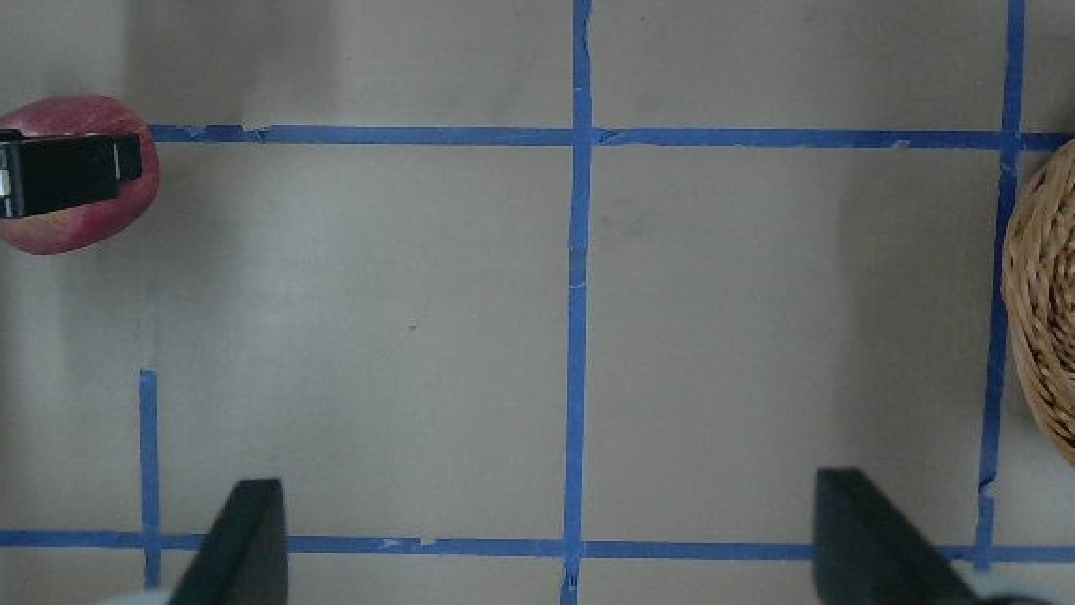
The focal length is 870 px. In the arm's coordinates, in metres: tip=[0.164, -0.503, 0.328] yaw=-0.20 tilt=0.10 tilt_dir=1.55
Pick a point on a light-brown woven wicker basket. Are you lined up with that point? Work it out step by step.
Light-brown woven wicker basket: at (1040, 240)
Spot straight below the gripper: (514, 273)
Error right in the image ≈ 0.249 m
Error up in the image ≈ 0.020 m
Image right, in the arm's axes = (cos(yaw), sin(yaw)) = (cos(-0.20), sin(-0.20)) = (0.980, -0.199)
Image up, in the arm's axes = (-sin(yaw), cos(yaw)) = (0.199, 0.980)
Move = error right · image right + error up · image up = 0.249 · (0.980, -0.199) + 0.020 · (0.199, 0.980) = (0.248, -0.030) m
Target = tip + move = (0.164, -0.503) + (0.248, -0.030) = (0.412, -0.533) m
Distance to move = √(0.248² + (-0.030)²) = 0.250 m
Lined up (within 0.02 m)? 0.250 ≥ 0.02, so no
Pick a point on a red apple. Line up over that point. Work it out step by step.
Red apple: at (73, 227)
Spot straight below the gripper: (514, 273)
Error right in the image ≈ -0.201 m
Error up in the image ≈ 0.038 m
Image right, in the arm's axes = (cos(yaw), sin(yaw)) = (cos(-0.20), sin(-0.20)) = (0.980, -0.199)
Image up, in the arm's axes = (-sin(yaw), cos(yaw)) = (0.199, 0.980)
Move = error right · image right + error up · image up = -0.201 · (0.980, -0.199) + 0.038 · (0.199, 0.980) = (-0.189, 0.077) m
Target = tip + move = (0.164, -0.503) + (-0.189, 0.077) = (-0.025, -0.426) m
Distance to move = √((-0.189)² + 0.077²) = 0.204 m
Lined up to begin with (within 0.02 m)? 0.204 ≥ 0.02, so no
